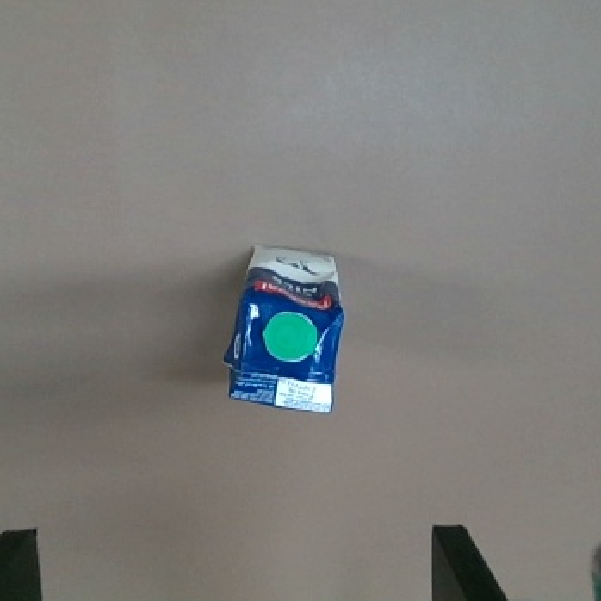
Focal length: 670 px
Question: Looking at the image, does the milk sit to the right of the end effector?
Answer: yes

Question: What advance is still needed to bring the fingertips level with the milk in centimetres?
Answer: about 27.1 cm

